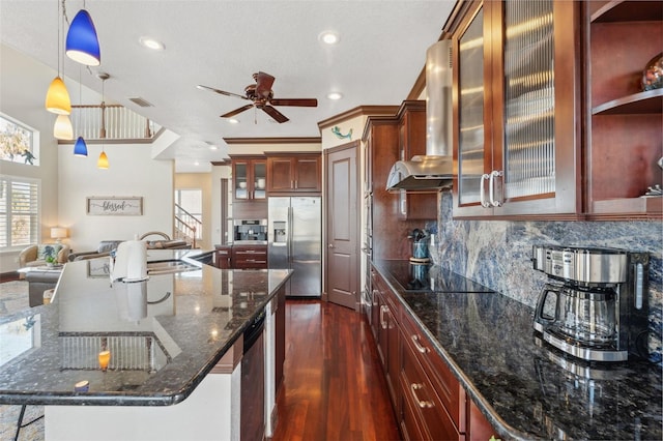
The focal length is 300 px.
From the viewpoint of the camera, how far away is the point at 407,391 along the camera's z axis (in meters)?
1.61

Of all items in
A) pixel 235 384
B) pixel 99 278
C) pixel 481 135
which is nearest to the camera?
pixel 235 384

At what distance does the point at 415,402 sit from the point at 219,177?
8.15 m

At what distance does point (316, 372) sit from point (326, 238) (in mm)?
2539

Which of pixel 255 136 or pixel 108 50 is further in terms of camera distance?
pixel 255 136

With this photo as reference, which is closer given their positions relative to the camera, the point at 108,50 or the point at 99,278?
the point at 99,278

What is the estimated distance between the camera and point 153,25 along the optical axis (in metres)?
2.51

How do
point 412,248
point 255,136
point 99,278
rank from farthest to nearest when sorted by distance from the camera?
point 255,136 → point 412,248 → point 99,278

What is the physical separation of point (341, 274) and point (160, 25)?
365 centimetres

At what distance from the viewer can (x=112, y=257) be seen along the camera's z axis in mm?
2084

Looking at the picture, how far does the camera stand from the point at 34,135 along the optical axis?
23.7 ft

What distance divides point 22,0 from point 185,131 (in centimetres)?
340

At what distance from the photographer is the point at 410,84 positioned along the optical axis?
11.6 feet

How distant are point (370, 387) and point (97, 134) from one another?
916 cm

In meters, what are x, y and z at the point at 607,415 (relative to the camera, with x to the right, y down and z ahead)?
(0.61, 0.43, 0.66)

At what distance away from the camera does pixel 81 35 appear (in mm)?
1761

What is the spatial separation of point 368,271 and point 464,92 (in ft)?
8.70

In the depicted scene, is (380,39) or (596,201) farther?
(380,39)

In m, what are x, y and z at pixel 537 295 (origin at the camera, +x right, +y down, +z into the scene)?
(0.99, 0.36, 1.45)

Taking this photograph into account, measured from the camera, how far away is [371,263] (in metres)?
3.29

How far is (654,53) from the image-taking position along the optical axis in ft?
2.57

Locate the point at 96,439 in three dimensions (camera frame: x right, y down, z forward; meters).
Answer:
(-0.83, 0.78, 1.07)

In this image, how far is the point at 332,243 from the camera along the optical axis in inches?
191
